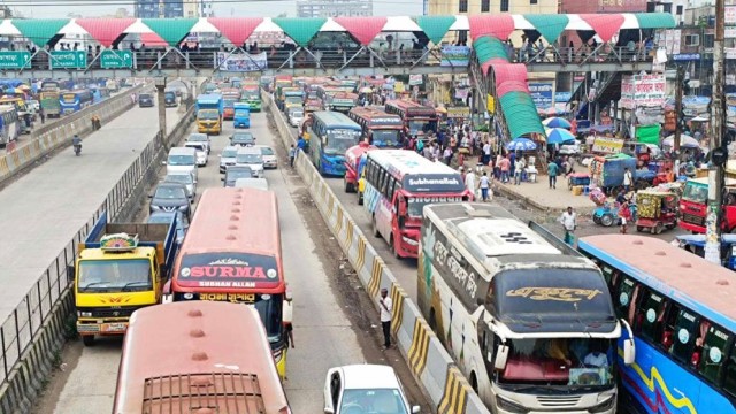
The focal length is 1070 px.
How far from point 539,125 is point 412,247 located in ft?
78.9

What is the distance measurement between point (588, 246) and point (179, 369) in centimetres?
945

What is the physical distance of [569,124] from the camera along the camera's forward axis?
199ft

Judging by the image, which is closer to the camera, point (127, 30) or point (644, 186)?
point (644, 186)

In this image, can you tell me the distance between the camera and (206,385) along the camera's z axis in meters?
11.9

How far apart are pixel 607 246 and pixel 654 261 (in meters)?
1.64

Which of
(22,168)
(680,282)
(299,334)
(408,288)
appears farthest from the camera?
(22,168)

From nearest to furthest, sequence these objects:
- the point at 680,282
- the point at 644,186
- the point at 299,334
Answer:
1. the point at 680,282
2. the point at 299,334
3. the point at 644,186

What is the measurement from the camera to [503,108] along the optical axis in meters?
53.7

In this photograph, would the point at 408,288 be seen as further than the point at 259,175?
No

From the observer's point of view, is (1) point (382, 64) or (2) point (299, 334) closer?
(2) point (299, 334)

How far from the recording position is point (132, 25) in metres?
58.0

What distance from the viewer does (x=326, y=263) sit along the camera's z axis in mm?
30672

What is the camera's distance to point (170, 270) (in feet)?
77.6

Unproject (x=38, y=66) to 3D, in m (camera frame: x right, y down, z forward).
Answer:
(-17.74, -7.58, 57.56)

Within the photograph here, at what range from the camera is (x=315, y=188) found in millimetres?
43719

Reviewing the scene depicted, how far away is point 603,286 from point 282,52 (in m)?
45.8

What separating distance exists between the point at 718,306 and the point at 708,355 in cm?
69

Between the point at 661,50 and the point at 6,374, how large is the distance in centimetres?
4975

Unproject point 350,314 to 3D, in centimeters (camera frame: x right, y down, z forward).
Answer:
(-41, 250, 2488)

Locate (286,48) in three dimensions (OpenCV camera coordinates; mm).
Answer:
(-4616, -9003, 60875)

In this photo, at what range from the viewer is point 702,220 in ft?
108

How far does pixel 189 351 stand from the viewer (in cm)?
1317
